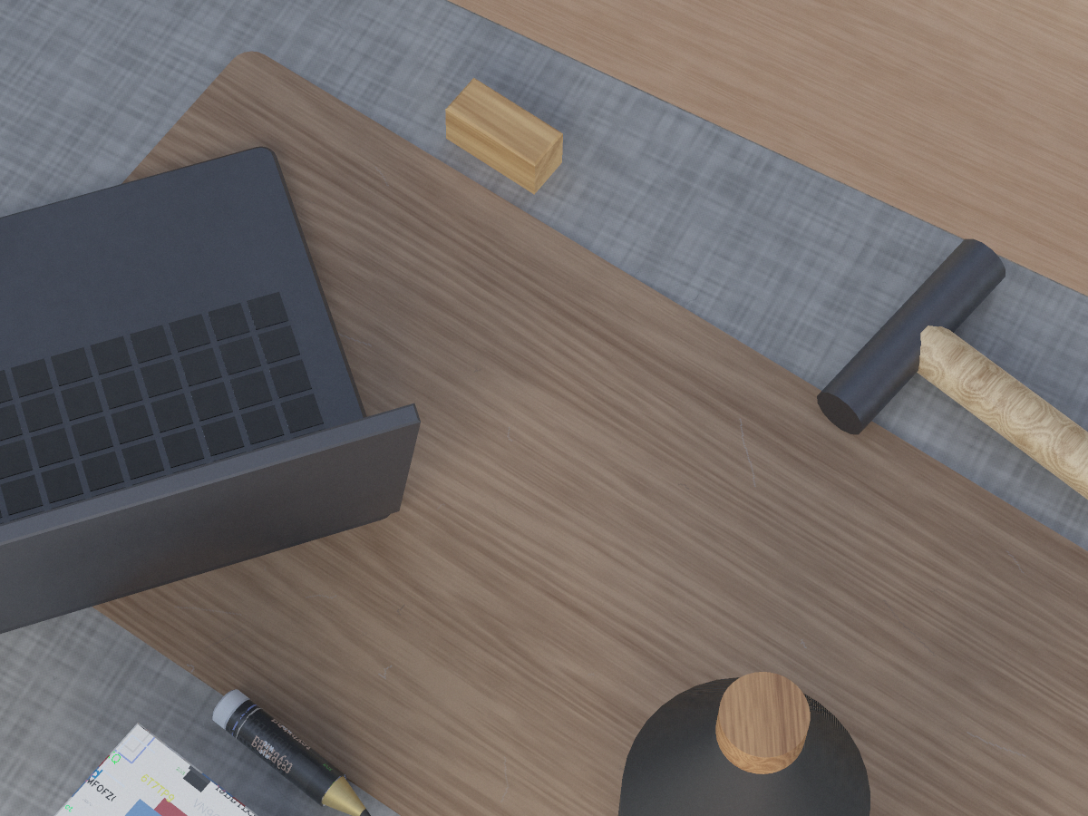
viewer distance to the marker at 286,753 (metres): 1.2
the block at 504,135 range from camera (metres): 1.4
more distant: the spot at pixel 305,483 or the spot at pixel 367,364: spot at pixel 367,364
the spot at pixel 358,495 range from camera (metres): 1.2
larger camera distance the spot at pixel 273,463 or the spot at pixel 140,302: spot at pixel 140,302
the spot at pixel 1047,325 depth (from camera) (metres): 1.4
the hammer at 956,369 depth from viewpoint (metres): 1.3
